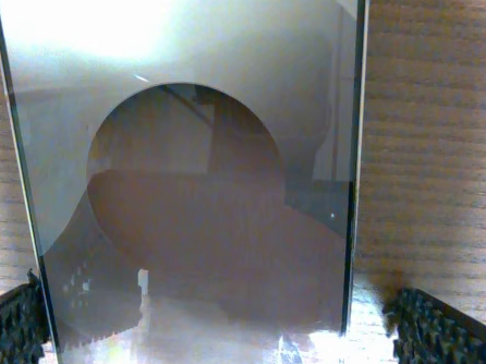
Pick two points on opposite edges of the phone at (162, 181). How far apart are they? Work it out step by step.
Actual size ≈ 7.8 cm
Edges: (22, 181), (357, 181)
Apparent size = 357 - 22 = 335 px
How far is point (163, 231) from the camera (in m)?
0.085
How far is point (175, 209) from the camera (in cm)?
8.3
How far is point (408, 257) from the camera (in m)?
0.093
